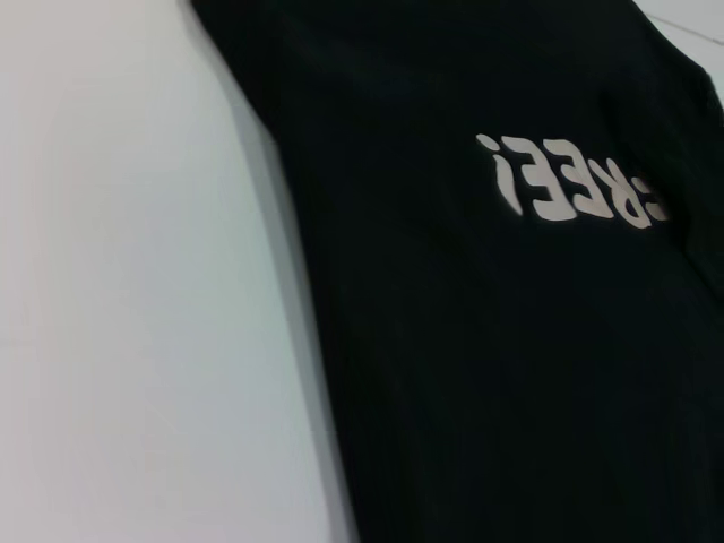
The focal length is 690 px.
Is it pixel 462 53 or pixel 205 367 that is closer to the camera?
pixel 205 367

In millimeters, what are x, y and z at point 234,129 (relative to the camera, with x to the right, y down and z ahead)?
(-45, -55, 258)

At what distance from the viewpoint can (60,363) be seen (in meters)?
0.176

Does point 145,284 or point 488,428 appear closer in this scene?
point 145,284

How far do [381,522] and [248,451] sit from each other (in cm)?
4.6

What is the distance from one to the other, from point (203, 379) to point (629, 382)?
0.207 m

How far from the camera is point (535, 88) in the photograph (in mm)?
424

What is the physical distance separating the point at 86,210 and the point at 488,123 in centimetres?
23.0

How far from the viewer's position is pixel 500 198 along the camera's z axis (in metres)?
0.334

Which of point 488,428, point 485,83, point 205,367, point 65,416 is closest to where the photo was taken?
point 65,416

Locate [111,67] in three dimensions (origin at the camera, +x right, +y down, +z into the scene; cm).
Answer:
(-8.3, -7.2, 23.8)

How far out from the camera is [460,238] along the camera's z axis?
0.294 metres

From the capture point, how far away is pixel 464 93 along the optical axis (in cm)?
36.8

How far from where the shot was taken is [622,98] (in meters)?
0.481

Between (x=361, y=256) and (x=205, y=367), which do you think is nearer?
(x=205, y=367)

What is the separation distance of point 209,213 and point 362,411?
0.082 metres

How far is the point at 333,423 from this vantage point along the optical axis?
8.45 inches

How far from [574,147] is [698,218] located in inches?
3.93

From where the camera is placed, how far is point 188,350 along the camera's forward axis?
7.83 inches

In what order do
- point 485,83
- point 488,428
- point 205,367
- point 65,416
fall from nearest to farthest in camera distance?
point 65,416 < point 205,367 < point 488,428 < point 485,83

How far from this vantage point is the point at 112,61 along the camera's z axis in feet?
0.788

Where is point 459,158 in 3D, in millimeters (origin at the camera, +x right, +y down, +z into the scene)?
(50, -56, 329)

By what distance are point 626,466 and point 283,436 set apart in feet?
0.510
